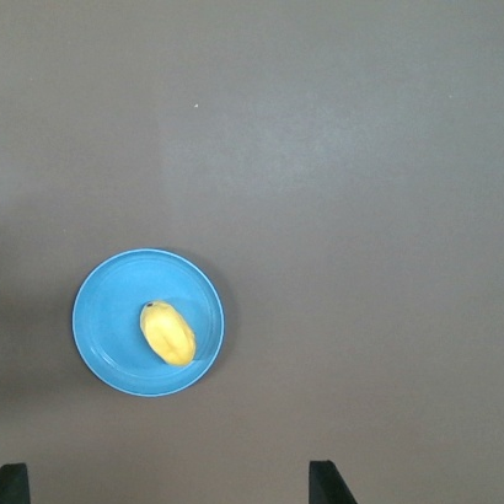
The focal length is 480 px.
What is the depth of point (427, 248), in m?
0.619
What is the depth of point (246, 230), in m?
0.620
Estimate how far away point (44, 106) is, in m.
0.597
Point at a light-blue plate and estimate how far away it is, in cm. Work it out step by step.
Position in the image: (137, 277)
Endpoints: (73, 322), (223, 322)
Span in the image = 223 - 73 = 150 px
Real span ≈ 19.7 cm
Depth = focal length × real span / span in the image = 480 × 19.7 / 150 = 63.0 cm
